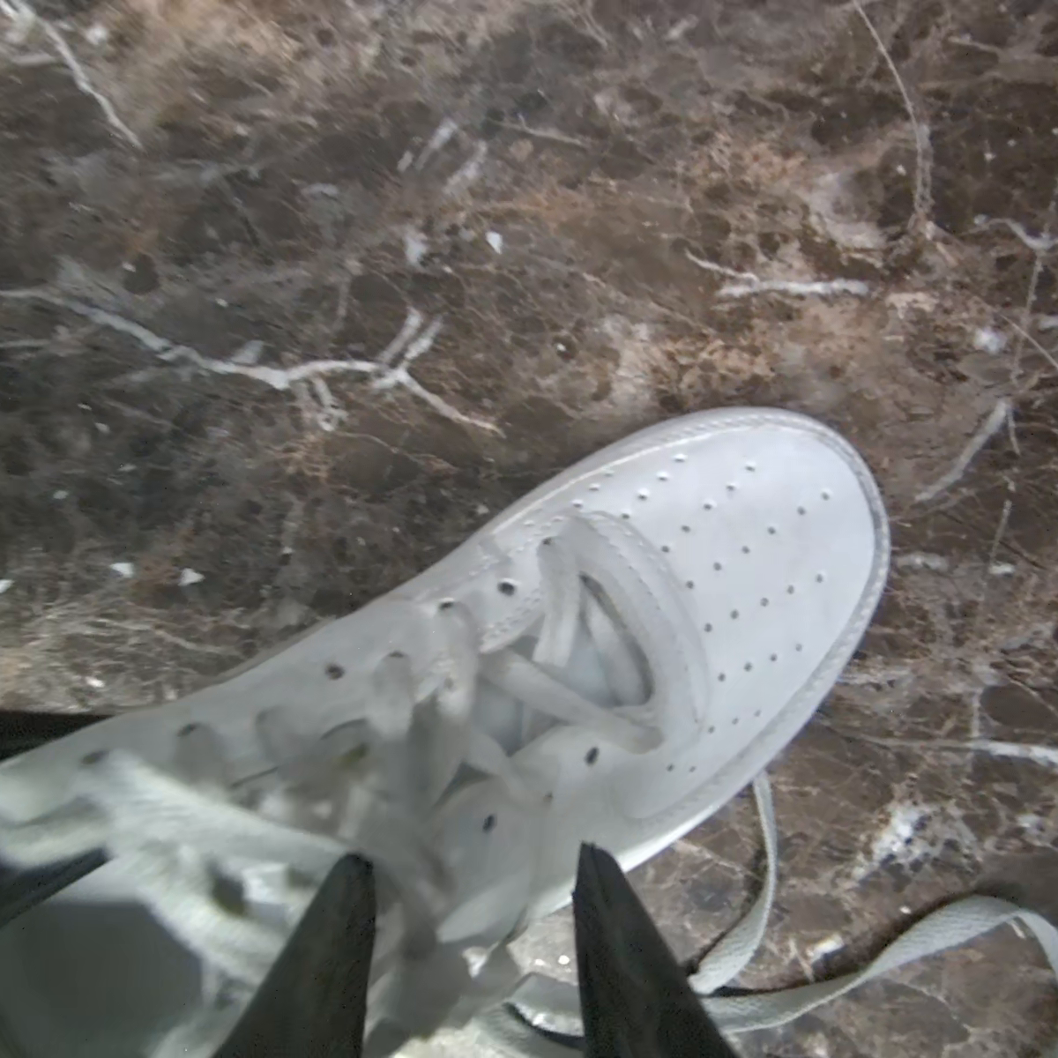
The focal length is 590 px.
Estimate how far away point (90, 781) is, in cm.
9.0
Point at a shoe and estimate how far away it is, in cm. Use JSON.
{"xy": [575, 685], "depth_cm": 12.4}
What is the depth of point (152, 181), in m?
0.250
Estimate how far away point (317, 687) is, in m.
0.111
